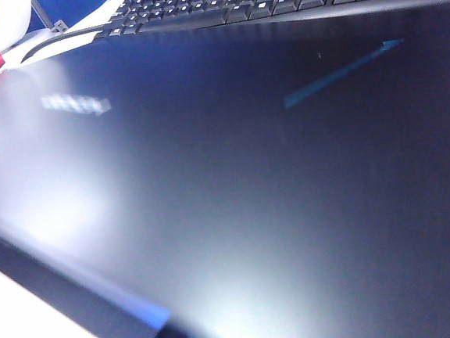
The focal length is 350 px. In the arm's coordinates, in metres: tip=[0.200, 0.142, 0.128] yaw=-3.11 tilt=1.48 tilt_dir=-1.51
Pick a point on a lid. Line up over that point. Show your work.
Lid: pixel (253, 182)
Where the gripper would land: (233, 337)
Error right in the image ≈ 0.009 m
Error up in the image ≈ 0.066 m
Image right, in the arm's axes = (cos(yaw), sin(yaw)) = (cos(-3.11), sin(-3.11)) = (-1.000, -0.032)
Image up, in the arm's axes = (-sin(yaw), cos(yaw)) = (0.032, -1.000)
Move = error right × image right + error up × image up = 0.009 × (-1.000, -0.032) + 0.066 × (0.032, -1.000) = (-0.007, -0.066) m
Target = tip + move = (0.200, 0.142) + (-0.007, -0.066) = (0.193, 0.076) m
Length of the move = √((-0.007)² + (-0.066)²) = 0.066 m
Already lined up (within 0.02 m)? 0.066 ≥ 0.02, so no
